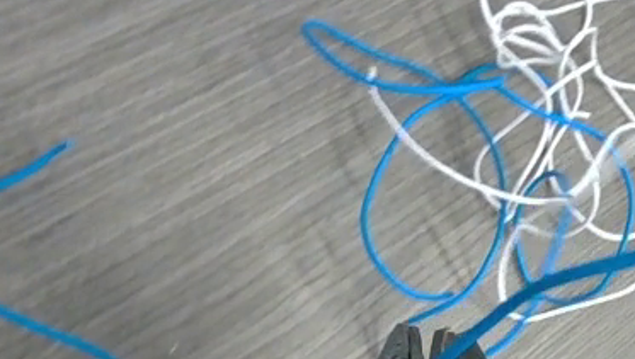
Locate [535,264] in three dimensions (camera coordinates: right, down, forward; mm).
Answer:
(78, 30, 253)

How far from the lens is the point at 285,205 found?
229 mm

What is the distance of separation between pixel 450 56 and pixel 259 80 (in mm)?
66

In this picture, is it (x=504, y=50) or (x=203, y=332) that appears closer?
(x=203, y=332)

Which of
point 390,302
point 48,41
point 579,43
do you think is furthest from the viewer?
point 579,43

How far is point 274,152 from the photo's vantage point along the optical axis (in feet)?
0.75

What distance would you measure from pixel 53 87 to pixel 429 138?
0.11 meters

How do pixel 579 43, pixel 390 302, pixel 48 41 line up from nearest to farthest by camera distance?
pixel 48 41 → pixel 390 302 → pixel 579 43

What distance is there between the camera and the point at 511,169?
253mm

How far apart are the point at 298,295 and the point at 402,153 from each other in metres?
0.06

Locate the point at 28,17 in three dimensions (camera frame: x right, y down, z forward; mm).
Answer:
(-74, -42, 214)

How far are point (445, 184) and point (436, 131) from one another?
18 mm

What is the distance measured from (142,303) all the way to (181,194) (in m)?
0.03

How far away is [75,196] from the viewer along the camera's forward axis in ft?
0.70

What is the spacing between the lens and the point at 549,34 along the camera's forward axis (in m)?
0.26

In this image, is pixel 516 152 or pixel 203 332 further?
pixel 516 152

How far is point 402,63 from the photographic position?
24.4cm

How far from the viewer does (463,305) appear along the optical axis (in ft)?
0.80

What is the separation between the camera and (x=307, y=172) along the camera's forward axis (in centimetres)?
23.2

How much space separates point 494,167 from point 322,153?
0.203 feet

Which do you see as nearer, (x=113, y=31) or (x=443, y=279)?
(x=113, y=31)

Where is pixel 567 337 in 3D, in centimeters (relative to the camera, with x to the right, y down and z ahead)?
(9.1, 5.8, 25.5)

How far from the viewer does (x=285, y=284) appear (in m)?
0.23
